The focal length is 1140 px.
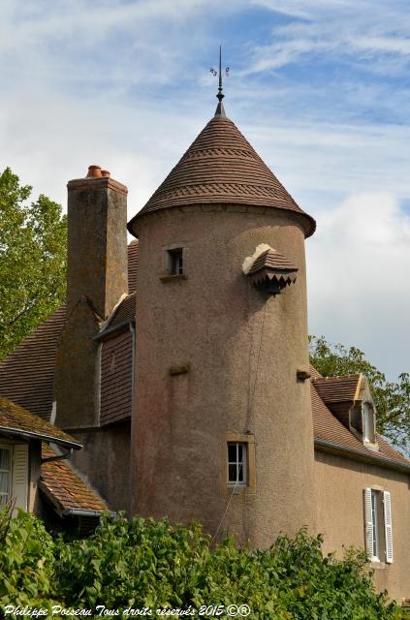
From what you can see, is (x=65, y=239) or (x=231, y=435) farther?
(x=65, y=239)

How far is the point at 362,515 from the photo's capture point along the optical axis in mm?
25203

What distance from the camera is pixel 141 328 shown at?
2077 cm

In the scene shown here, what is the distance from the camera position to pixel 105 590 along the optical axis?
14227 mm

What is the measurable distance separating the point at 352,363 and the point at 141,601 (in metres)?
23.1

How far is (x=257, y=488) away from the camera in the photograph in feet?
63.4

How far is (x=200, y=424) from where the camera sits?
19516mm

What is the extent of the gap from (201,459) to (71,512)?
7.86 ft

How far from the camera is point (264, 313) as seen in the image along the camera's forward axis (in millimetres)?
20031

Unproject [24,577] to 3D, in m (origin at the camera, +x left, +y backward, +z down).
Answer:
(2.12, -13.38, 3.15)

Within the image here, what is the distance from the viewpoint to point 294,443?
65.5 feet

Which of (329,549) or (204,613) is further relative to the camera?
(329,549)

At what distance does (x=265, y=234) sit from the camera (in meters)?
20.5

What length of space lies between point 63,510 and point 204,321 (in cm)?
403

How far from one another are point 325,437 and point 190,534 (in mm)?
7729

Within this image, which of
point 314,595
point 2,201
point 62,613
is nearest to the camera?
point 62,613

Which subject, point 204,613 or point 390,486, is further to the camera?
point 390,486

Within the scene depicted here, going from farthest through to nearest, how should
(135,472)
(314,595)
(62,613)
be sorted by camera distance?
1. (135,472)
2. (314,595)
3. (62,613)

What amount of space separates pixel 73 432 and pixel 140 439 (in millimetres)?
2837

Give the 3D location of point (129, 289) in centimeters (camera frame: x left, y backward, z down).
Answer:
(162, -2447, -45)

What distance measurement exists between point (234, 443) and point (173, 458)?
1094 mm

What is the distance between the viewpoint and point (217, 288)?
2000 cm

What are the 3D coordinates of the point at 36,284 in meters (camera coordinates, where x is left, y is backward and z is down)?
(4.99, -33.75, -0.76)
